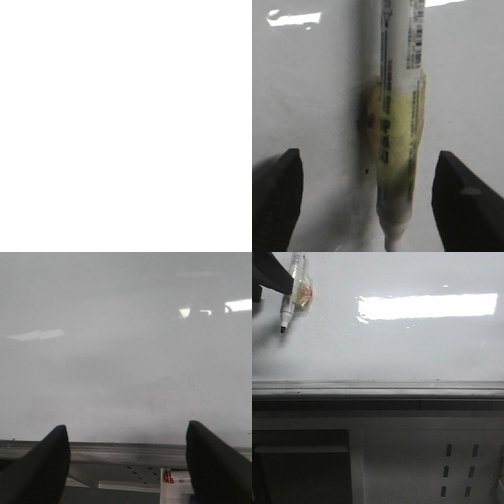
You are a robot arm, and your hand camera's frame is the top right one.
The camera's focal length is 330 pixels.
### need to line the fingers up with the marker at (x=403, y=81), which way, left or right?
To center on the marker at (x=403, y=81), the arm must translate right.

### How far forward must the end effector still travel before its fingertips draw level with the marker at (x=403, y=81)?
In the gripper's forward direction, the gap from the tips to the marker at (x=403, y=81) measures 0.5 inches.

